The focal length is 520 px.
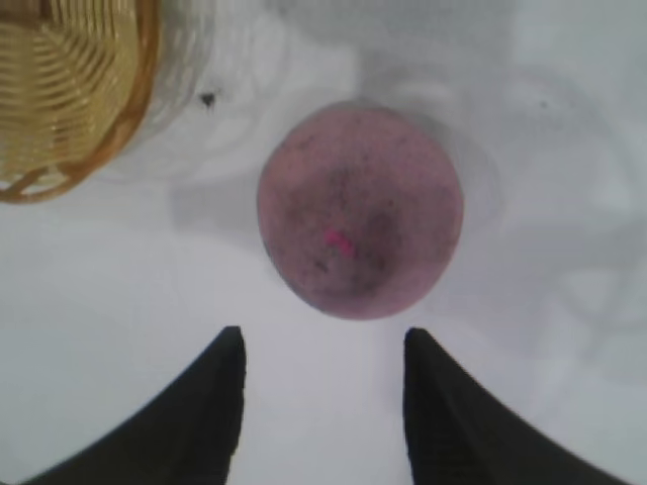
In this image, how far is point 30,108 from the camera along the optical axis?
0.596 feet

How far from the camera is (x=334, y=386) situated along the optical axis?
223mm

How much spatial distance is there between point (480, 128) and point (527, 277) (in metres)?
0.058

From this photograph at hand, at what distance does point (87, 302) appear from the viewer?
0.750 ft

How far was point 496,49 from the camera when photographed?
0.168 m

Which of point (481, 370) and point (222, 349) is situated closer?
point (222, 349)

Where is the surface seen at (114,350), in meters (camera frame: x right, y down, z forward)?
(-0.095, 0.053, 0.235)

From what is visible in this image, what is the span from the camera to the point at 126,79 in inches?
6.27

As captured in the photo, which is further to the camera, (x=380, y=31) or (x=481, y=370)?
(x=481, y=370)

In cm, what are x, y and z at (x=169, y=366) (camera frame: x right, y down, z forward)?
(-7.1, 6.0, 23.4)

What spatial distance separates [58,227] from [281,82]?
114 mm

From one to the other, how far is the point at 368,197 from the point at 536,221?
7.3cm

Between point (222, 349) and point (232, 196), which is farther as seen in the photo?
point (232, 196)

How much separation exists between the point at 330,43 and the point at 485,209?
0.080 meters

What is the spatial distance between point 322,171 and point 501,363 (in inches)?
4.45

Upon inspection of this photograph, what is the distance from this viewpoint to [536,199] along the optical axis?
18.2 cm

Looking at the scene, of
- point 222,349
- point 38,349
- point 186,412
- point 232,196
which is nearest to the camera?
point 186,412

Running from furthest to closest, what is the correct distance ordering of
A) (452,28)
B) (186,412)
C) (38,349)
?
(38,349), (452,28), (186,412)

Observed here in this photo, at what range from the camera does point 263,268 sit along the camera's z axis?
20.9cm

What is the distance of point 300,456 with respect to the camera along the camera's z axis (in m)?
0.238

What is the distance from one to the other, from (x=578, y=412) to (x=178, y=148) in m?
0.188

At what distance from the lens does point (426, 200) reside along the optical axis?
0.153 m

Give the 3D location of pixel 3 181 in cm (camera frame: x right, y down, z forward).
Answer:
(-11.1, -1.7, 18.0)
